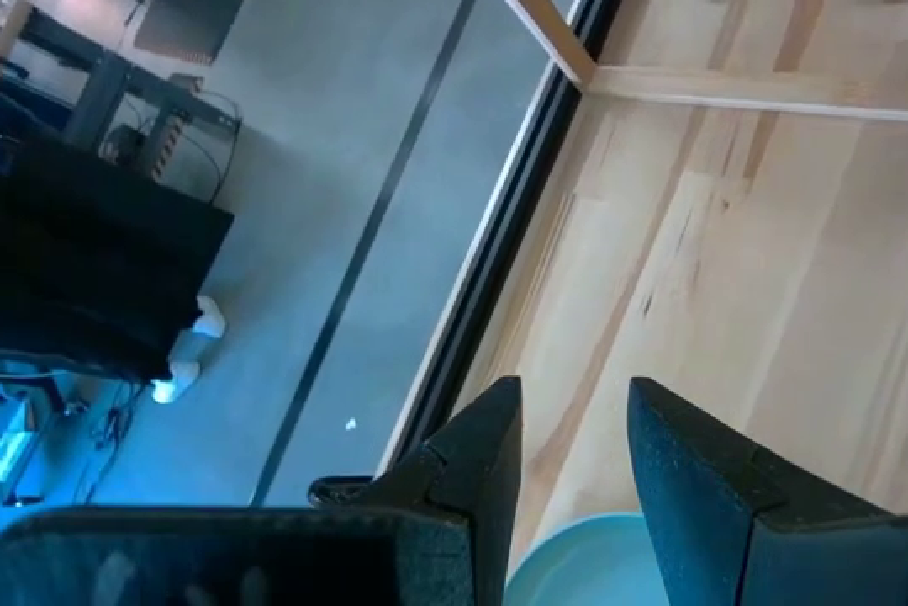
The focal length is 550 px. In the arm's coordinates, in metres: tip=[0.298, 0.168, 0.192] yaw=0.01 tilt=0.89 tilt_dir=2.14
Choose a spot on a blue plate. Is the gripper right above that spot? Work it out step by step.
Blue plate: at (589, 566)
Where the gripper would land: (779, 470)
Offset right in the picture ~ -0.104 m
Offset up in the picture ~ -0.046 m
Picture right, in the arm's axes = (cos(yaw), sin(yaw)) = (cos(0.01), sin(0.01)) = (1.000, 0.010)
Picture up, in the arm's axes = (-sin(yaw), cos(yaw)) = (-0.010, 1.000)
Move = offset right * picture right + offset up * picture up = -0.104 * (1.000, 0.010) + (-0.046) * (-0.010, 1.000) = (-0.104, -0.047) m
Goal = tip + move = (0.298, 0.168) + (-0.104, -0.047) = (0.194, 0.121) m
Distance to move = sqrt((-0.104)**2 + (-0.047)**2) = 0.114 m
Lined up (within 0.02 m)? 0.114 >= 0.02, so no
